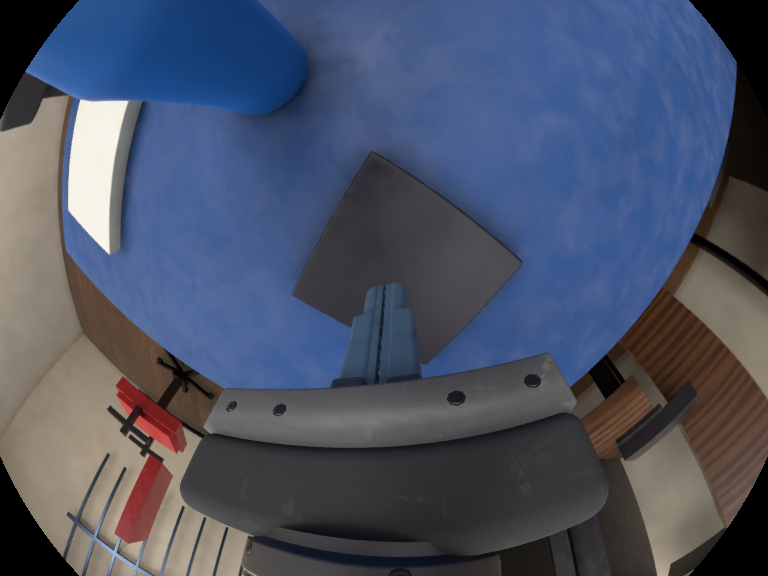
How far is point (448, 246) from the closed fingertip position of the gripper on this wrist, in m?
0.059

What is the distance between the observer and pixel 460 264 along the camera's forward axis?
18.0 cm

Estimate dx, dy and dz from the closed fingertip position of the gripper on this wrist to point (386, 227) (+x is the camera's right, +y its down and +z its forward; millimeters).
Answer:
(-1, -48, 15)

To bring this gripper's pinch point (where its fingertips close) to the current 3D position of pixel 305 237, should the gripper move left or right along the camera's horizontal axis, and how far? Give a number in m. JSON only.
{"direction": "left", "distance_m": 0.066}

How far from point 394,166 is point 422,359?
0.167 meters

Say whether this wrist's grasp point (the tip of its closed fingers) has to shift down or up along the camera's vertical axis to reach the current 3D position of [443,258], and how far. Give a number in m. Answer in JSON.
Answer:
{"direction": "up", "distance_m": 0.028}

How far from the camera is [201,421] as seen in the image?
189.8cm

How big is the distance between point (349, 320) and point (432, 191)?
0.121 metres

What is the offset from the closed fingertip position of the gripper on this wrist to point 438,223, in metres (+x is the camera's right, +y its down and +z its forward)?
(0.034, -0.050, 0.012)

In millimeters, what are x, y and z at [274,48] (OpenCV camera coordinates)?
(-57, -125, 80)

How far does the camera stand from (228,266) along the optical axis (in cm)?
20.9

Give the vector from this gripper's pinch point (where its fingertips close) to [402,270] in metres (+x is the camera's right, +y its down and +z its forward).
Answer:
(0.011, -0.019, 0.030)

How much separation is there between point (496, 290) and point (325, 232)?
0.456 ft

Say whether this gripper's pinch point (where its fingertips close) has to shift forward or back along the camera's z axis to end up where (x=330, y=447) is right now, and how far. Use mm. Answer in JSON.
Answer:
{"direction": "back", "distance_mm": 101}

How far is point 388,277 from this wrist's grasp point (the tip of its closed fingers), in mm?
36

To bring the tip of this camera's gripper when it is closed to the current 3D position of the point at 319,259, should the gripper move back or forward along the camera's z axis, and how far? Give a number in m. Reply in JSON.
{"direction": "forward", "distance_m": 0.029}

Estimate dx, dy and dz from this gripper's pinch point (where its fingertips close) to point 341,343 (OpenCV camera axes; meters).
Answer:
(-0.045, 0.049, 0.091)

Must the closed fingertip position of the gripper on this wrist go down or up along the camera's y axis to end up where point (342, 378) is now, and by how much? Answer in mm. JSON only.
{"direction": "down", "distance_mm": 26}

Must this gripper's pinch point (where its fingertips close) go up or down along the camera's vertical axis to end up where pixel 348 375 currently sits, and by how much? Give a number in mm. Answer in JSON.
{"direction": "down", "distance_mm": 26}

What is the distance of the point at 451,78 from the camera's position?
130mm
